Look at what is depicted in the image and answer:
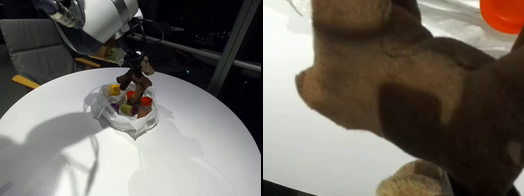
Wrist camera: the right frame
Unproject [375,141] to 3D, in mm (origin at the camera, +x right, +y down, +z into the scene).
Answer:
(-22, 55, 511)

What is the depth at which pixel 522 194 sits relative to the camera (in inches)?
22.34

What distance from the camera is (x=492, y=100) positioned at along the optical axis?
126 mm

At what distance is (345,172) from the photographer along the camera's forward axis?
0.588 metres

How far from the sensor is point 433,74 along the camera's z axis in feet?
0.430

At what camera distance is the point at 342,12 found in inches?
5.28

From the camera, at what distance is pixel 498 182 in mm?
129

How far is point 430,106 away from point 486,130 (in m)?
0.019

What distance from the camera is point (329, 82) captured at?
0.139m

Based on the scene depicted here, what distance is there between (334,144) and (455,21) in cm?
27.4

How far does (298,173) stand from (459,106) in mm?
517

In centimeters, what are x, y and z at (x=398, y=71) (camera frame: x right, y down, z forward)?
(0.2, -0.8, 13.3)

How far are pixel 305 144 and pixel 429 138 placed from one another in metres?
0.430

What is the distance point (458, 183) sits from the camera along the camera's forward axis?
0.138 m

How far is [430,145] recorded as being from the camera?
133mm

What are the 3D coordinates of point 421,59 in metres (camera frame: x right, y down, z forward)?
(0.009, -0.012, 0.132)

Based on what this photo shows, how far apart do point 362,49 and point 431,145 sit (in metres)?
0.038

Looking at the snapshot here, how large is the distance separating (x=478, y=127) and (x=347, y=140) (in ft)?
1.324
